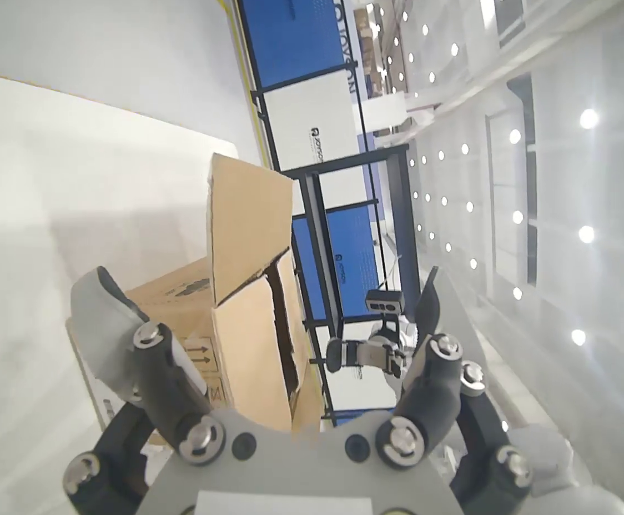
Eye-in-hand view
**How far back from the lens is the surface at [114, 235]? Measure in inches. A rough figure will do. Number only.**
12

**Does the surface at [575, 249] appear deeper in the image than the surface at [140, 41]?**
Yes.

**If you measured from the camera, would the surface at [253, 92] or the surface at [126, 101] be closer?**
surface at [126, 101]

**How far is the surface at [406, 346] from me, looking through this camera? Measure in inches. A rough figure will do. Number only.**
21

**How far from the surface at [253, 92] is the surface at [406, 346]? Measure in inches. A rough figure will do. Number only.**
126

